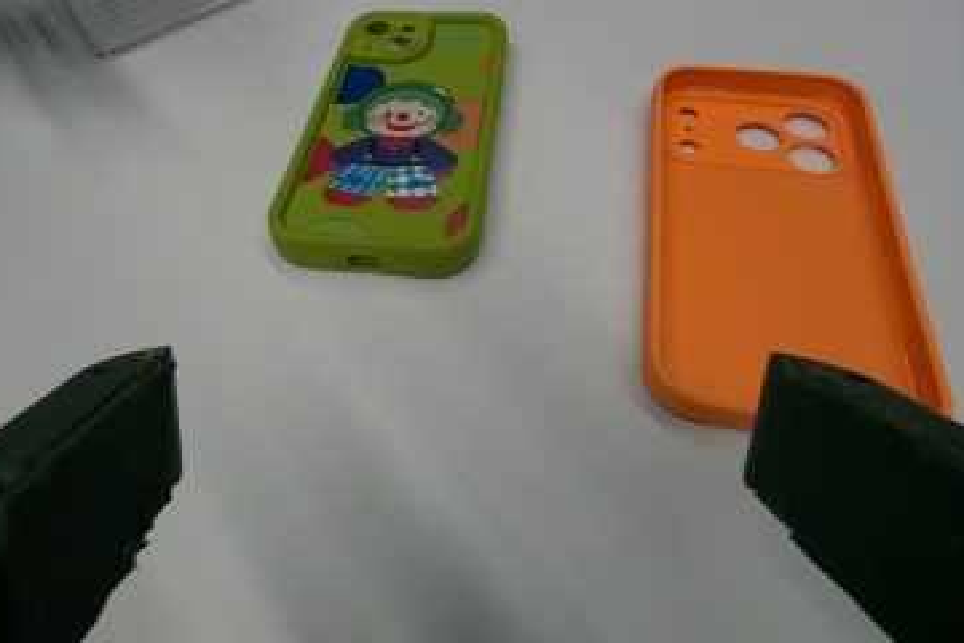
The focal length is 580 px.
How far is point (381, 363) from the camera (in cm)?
18.3
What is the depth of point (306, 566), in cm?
15.0
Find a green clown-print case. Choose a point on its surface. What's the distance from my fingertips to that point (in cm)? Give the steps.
Where the fingertips would meet: pixel (450, 355), depth ≈ 11.2 cm
Green clown-print case: pixel (381, 194), depth ≈ 21.0 cm
Ahead = object depth - fingertip depth = 21.0 - 11.2 = 9.8 cm
Right of the fingertips ≈ -1.7 cm
Down from the fingertips ≈ -5.2 cm
Straight-line distance = √(ahead² + right² + down²) = √(9.8² + (-1.7)² + (-5.2)²) = 11.2 cm
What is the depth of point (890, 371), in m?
0.164
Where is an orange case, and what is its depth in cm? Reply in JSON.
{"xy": [780, 263], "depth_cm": 18.8}
